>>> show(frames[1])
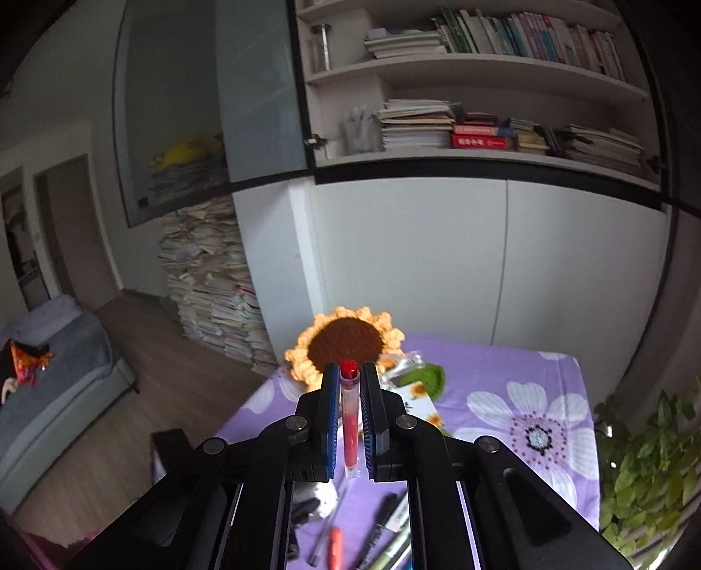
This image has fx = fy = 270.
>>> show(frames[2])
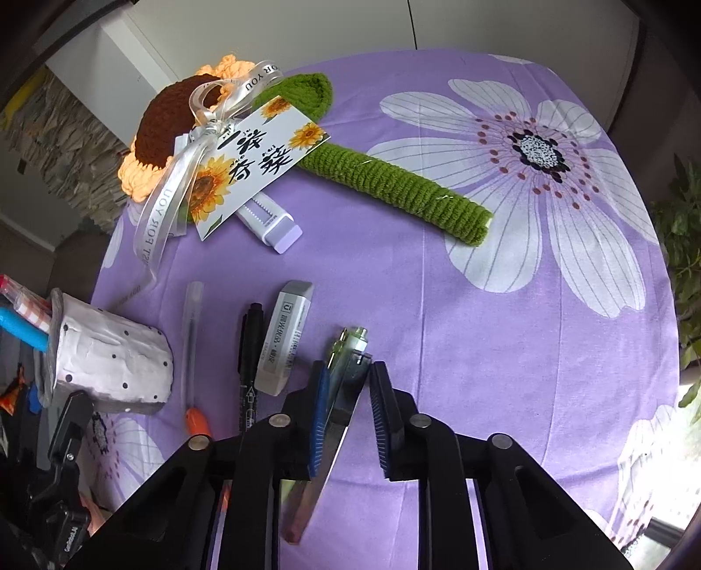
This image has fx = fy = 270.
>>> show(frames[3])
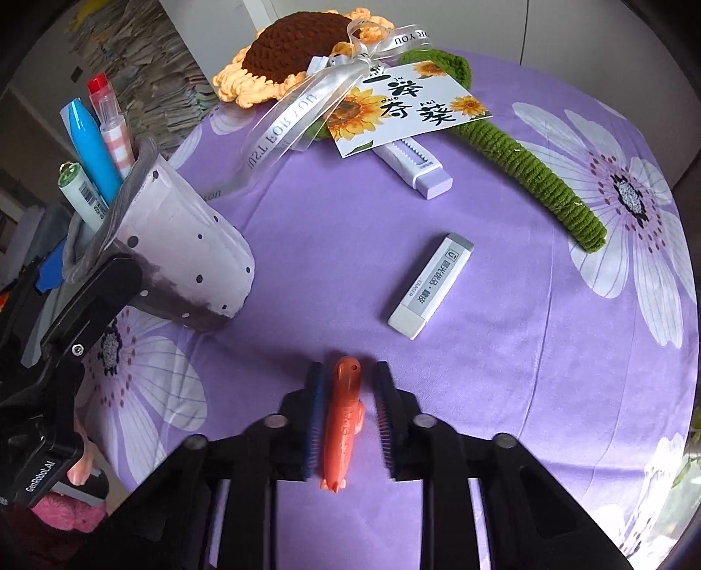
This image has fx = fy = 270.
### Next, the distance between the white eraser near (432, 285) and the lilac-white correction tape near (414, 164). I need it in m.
Approximately 0.078 meters.

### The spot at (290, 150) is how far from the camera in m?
Approximately 0.189 meters.

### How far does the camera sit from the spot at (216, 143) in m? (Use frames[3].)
Approximately 0.225 meters.

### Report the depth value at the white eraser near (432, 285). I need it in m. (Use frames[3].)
Approximately 0.128 meters.

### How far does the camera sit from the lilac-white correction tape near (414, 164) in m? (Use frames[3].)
Approximately 0.148 meters.

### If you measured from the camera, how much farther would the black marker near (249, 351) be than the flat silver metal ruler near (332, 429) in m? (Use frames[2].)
Approximately 0.027 meters.

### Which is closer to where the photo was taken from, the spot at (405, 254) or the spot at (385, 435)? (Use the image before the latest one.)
The spot at (385, 435).

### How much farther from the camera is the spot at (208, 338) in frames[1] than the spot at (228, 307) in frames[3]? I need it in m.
1.307 meters.

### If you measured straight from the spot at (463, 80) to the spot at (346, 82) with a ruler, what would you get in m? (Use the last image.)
Approximately 0.132 meters.

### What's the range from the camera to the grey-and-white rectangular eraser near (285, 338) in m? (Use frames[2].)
Approximately 0.139 meters.

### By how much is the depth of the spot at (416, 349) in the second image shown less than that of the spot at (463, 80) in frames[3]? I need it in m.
0.045 meters.

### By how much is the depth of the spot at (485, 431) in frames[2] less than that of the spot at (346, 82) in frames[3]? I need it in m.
0.028 meters.

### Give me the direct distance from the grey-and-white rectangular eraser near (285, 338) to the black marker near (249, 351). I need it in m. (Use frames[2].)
Approximately 0.025 meters.

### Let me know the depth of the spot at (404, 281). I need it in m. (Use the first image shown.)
Approximately 0.739 meters.

